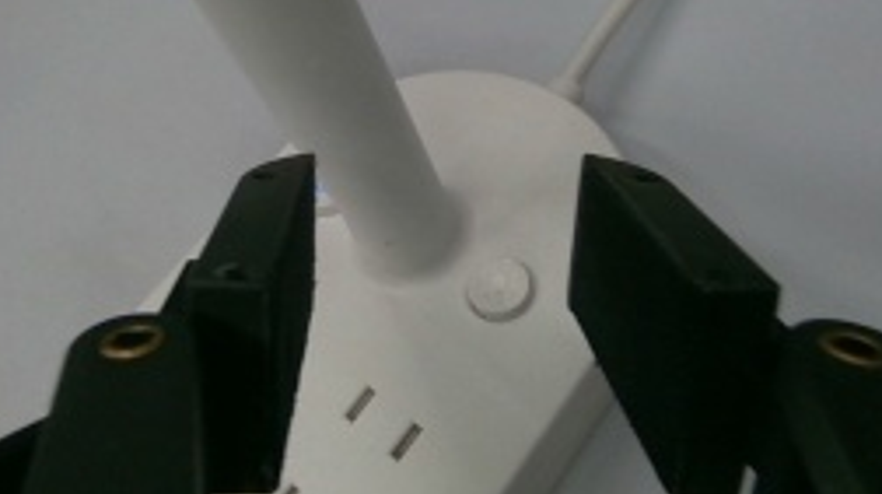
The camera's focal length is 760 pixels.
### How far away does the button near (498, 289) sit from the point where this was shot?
~16 centimeters

